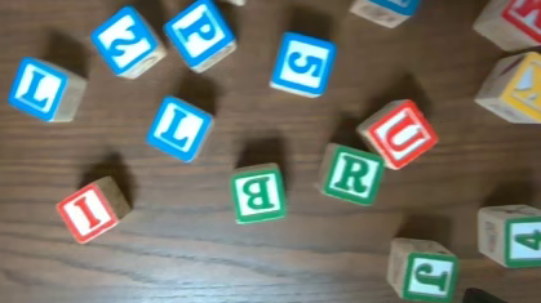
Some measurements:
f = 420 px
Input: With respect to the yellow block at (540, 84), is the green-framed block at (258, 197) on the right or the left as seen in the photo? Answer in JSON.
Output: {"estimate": "left"}
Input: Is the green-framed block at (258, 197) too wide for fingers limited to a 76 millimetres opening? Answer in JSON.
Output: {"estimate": false}
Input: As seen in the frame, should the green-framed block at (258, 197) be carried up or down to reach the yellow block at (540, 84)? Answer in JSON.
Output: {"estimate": "up"}
